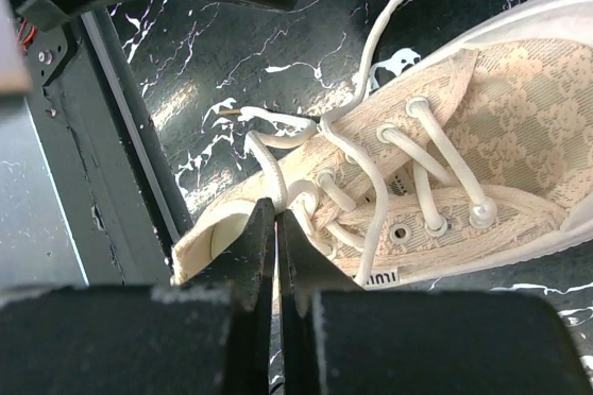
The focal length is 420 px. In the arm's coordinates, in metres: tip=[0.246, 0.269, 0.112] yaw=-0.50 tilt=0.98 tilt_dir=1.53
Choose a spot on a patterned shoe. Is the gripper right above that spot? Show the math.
Patterned shoe: at (491, 141)
Spot straight below the gripper: (312, 208)
Offset right in the image ≈ 0.062 m
Offset up in the image ≈ 0.027 m
Image right, in the arm's axes = (cos(yaw), sin(yaw)) = (cos(-0.50), sin(-0.50)) = (0.878, -0.479)
Image up, in the arm's axes = (-sin(yaw), cos(yaw)) = (0.479, 0.878)
Move = offset right · image right + offset up · image up = 0.062 · (0.878, -0.479) + 0.027 · (0.479, 0.878) = (0.067, -0.006) m
Target = tip + move = (0.246, 0.269) + (0.067, -0.006) = (0.313, 0.263) m
Length of the move = √(0.067² + (-0.006)²) = 0.067 m
Lined up (within 0.02 m)? 0.067 ≥ 0.02, so no
